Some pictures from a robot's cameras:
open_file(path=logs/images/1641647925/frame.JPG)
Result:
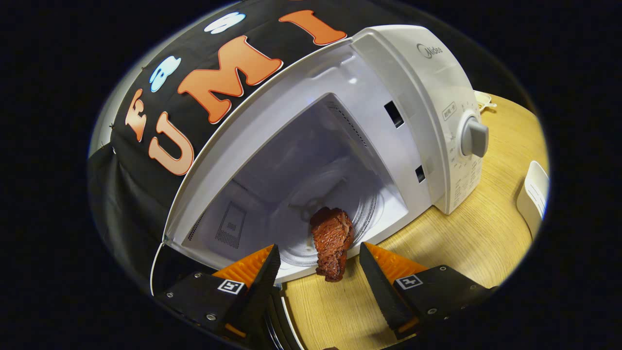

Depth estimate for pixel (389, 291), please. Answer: 6.1 cm
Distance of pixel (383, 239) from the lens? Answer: 20.4 cm
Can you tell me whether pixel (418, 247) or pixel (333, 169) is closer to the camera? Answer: pixel (418, 247)
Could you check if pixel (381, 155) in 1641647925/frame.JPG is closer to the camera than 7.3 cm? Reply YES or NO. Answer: NO
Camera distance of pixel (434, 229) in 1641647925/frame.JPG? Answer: 16.3 cm
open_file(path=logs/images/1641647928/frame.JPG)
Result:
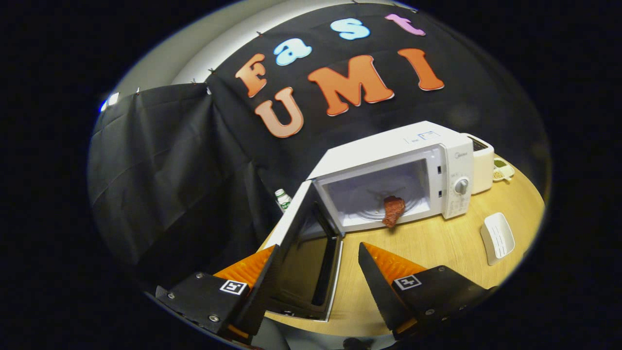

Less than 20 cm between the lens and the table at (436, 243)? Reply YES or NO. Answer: NO
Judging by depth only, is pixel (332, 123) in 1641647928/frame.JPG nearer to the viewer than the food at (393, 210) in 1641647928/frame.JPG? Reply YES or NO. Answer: NO
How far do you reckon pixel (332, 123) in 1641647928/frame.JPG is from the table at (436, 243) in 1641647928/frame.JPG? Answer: 74.7 cm
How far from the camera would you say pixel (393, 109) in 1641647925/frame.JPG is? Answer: 10.8 cm
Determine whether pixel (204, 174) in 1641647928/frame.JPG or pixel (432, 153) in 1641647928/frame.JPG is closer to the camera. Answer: pixel (432, 153) in 1641647928/frame.JPG
